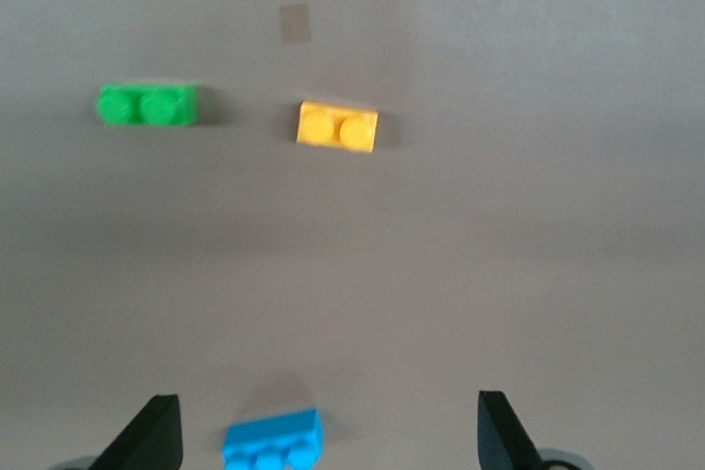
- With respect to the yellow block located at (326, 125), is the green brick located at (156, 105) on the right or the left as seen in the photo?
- left
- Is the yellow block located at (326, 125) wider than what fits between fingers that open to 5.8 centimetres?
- no
